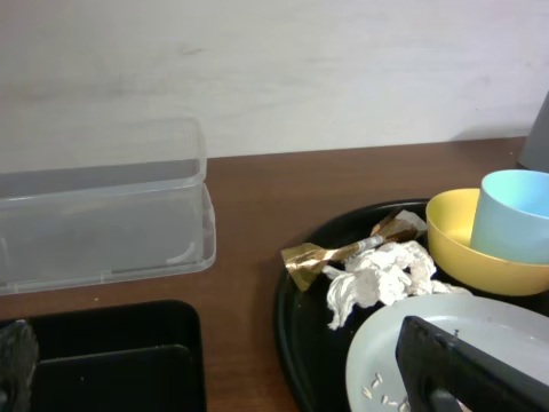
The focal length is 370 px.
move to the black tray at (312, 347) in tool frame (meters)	0.07 right, 0.15 down and 0.14 forward
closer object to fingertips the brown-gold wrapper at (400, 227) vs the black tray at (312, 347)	black tray
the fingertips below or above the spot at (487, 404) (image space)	above
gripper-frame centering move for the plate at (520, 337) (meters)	0.22 right and 0.13 down
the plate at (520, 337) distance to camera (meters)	0.27
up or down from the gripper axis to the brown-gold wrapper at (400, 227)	down
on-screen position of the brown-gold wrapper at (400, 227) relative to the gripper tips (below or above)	above
